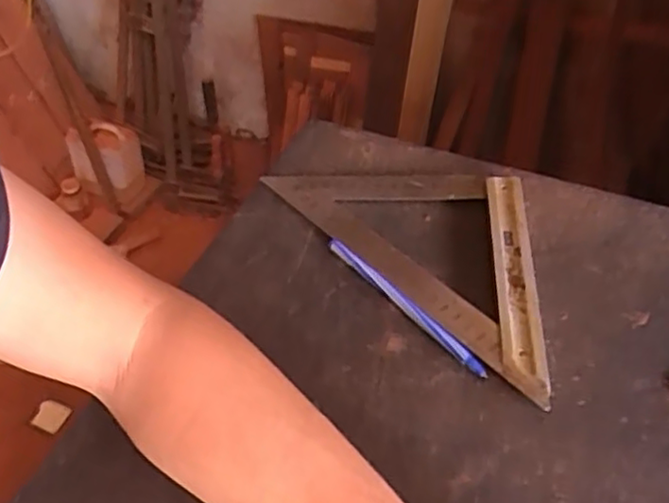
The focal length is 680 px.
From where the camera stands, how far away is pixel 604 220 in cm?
48.0

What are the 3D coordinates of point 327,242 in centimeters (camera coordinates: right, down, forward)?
(-0.5, -0.6, 47.0)

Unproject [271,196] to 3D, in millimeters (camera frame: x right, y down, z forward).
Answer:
(-46, -41, 505)

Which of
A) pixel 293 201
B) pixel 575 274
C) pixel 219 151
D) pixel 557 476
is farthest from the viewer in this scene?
pixel 219 151

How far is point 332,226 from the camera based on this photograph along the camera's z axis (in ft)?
1.57

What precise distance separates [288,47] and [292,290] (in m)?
1.07

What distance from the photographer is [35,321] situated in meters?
0.30

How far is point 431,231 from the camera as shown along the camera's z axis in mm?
478

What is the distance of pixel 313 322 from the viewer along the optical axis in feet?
1.42

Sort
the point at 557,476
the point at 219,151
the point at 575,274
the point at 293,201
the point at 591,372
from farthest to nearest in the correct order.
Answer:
the point at 219,151
the point at 293,201
the point at 575,274
the point at 591,372
the point at 557,476

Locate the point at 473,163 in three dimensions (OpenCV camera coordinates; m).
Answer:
(0.105, -0.067, 0.516)

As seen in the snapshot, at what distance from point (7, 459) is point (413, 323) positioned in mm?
1139

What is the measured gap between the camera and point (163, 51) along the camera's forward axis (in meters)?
1.48

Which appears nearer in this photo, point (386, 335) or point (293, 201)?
point (386, 335)

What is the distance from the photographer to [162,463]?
335 mm

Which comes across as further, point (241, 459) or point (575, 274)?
point (575, 274)

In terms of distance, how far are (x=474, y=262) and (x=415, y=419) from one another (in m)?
0.12

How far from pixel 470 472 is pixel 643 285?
0.18 m

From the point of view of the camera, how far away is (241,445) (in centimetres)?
31.4

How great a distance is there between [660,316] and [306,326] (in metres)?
0.22

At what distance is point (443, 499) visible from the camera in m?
0.35

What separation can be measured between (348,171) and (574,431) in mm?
248
